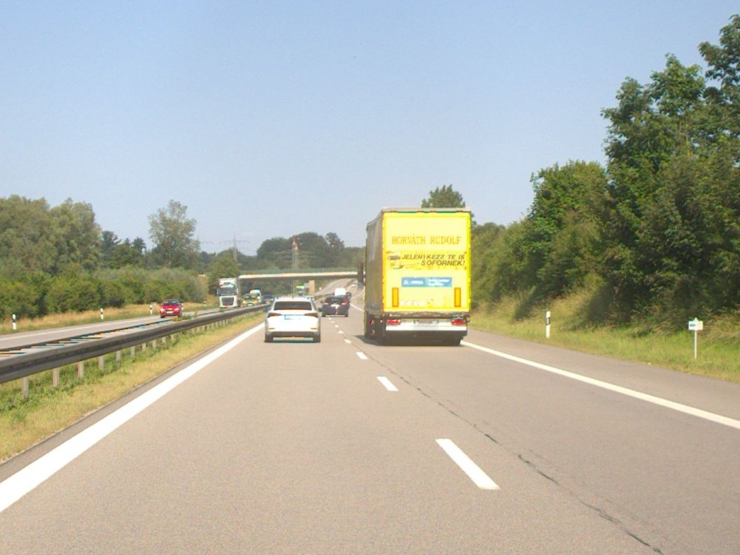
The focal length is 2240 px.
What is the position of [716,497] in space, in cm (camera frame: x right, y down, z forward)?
(261, 165, 1696)

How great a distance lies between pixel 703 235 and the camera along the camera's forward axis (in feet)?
231

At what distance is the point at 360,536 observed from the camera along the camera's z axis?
14116 mm

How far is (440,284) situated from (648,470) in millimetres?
44982

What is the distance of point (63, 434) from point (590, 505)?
9062 millimetres

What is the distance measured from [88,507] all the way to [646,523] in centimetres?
394

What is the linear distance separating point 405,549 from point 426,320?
51265mm

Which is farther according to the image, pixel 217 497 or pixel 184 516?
pixel 217 497

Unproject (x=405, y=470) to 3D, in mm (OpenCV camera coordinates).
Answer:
(310, 1641, 19235)

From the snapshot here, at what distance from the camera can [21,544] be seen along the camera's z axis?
44.6ft

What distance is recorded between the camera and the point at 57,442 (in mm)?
22782

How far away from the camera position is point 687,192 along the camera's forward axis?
71241 millimetres

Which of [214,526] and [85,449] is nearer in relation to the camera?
[214,526]

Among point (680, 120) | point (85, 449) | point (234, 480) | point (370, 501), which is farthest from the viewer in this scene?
point (680, 120)

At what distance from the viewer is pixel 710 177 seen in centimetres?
7030

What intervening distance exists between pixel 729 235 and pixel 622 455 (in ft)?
136

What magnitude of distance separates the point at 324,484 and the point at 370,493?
0.82 meters

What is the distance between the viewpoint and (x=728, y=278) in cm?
6522

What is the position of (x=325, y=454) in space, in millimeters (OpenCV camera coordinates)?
(-417, 1656, 21067)

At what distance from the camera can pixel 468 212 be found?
6472cm

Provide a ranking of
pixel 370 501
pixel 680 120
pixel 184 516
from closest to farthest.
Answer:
pixel 184 516, pixel 370 501, pixel 680 120

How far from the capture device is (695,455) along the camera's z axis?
21.4m

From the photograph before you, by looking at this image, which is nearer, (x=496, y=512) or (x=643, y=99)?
(x=496, y=512)
